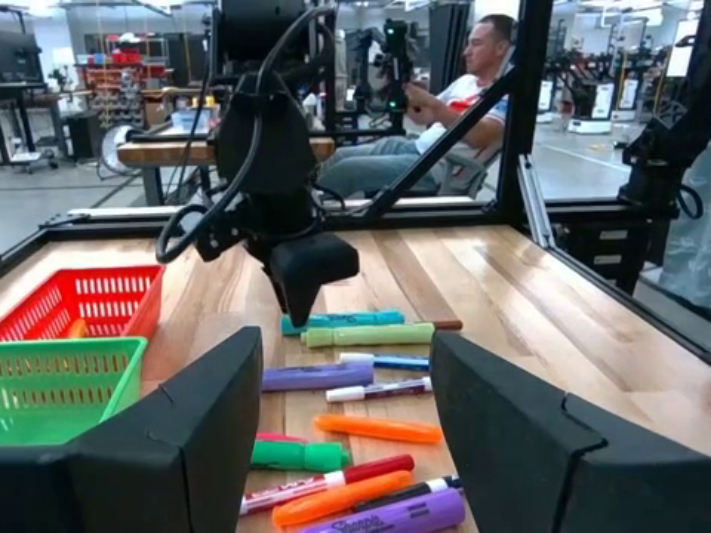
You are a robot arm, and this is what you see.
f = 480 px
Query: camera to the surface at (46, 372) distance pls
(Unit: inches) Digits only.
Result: 13.1
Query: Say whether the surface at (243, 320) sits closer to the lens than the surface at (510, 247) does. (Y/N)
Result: Y.
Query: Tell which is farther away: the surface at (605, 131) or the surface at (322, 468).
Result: surface at (605, 131)
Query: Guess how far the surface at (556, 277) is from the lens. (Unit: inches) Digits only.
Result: 23.9
